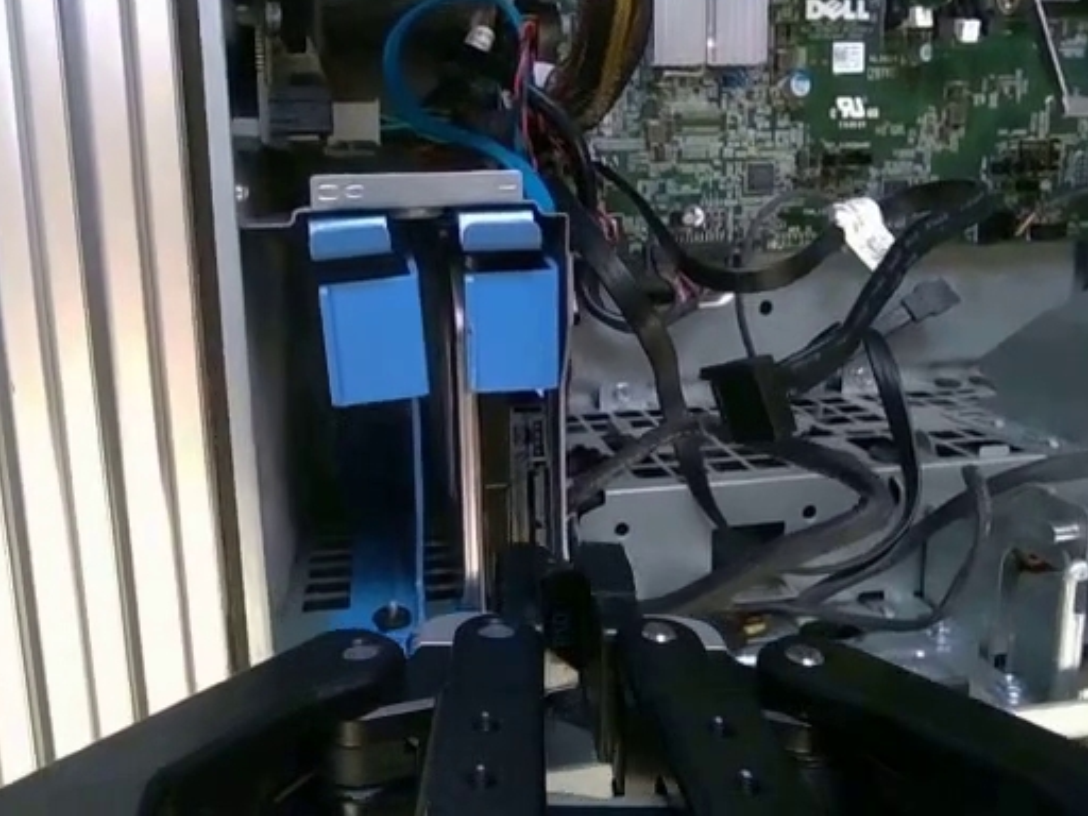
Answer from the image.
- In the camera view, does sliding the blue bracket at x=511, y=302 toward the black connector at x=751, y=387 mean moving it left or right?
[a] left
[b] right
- b
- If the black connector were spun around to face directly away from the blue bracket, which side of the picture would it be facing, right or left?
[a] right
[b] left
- a
